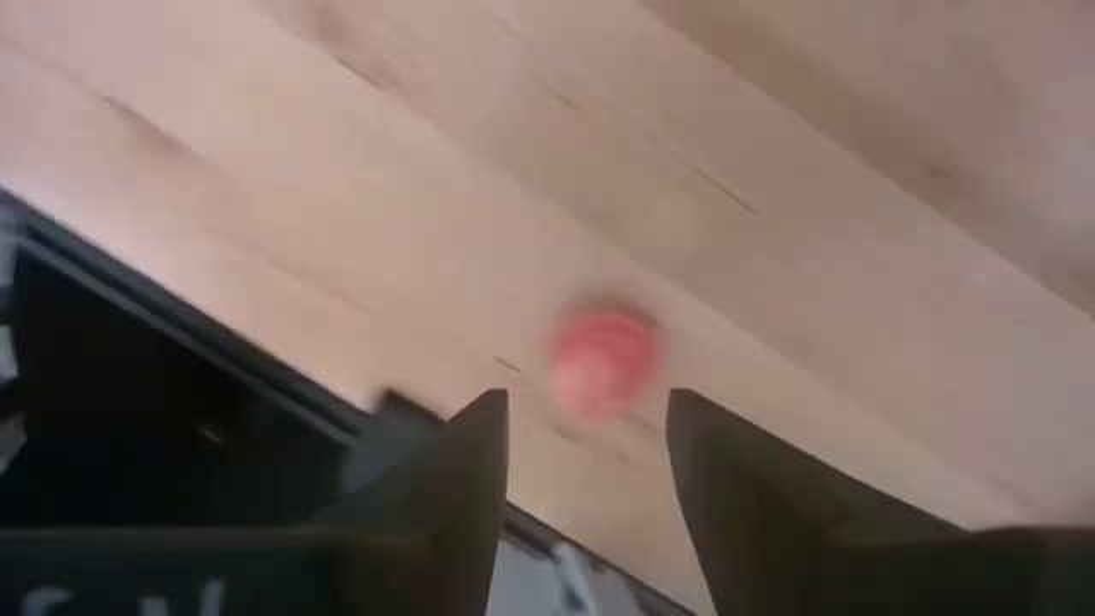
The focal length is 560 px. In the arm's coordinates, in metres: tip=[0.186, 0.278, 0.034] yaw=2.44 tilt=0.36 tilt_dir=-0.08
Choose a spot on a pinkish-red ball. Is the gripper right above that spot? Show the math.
Pinkish-red ball: at (604, 361)
Going straight down, the gripper lands at: (639, 281)
Gap right in the picture ≈ -0.005 m
Gap up in the picture ≈ -0.019 m
Picture right, in the arm's axes = (cos(yaw), sin(yaw)) = (cos(2.44), sin(2.44)) = (-0.764, 0.645)
Picture up, in the arm's axes = (-sin(yaw), cos(yaw)) = (-0.645, -0.764)
Move = gap right × picture right + gap up × picture up = -0.005 × (-0.764, 0.645) + (-0.019) × (-0.645, -0.764) = (0.016, 0.011) m
Target = tip + move = (0.186, 0.278) + (0.016, 0.011) = (0.202, 0.289) m
Length of the move = √(0.016² + 0.011²) = 0.019 m
Lined up (within 0.02 m)? 0.019 < 0.02, so yes
